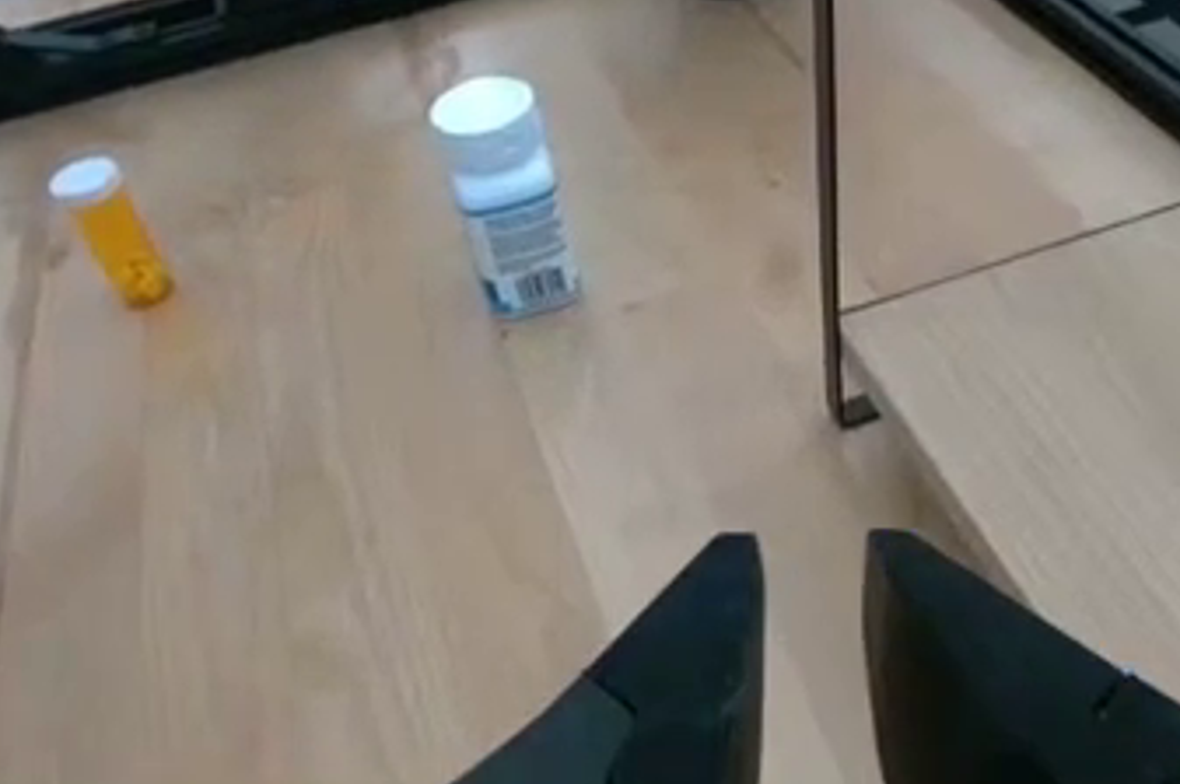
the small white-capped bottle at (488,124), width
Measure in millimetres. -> 36 millimeters
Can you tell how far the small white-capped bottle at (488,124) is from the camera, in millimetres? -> 402 millimeters
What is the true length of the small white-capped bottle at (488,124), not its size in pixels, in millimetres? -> 91 millimeters
